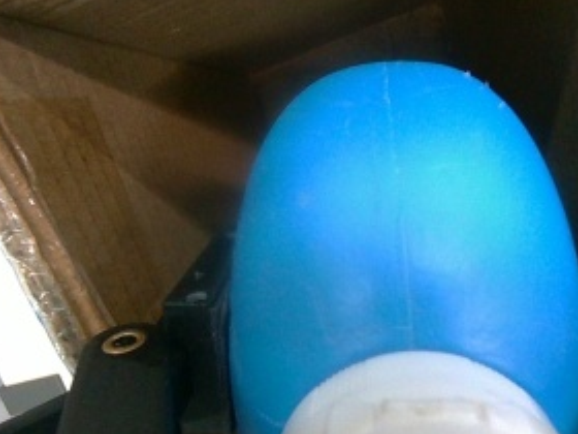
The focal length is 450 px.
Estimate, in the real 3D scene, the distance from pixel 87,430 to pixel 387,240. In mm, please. 46mm
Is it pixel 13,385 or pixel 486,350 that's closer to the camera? Pixel 486,350
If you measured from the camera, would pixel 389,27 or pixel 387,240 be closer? Pixel 387,240
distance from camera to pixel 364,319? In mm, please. 65mm
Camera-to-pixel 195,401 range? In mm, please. 80mm
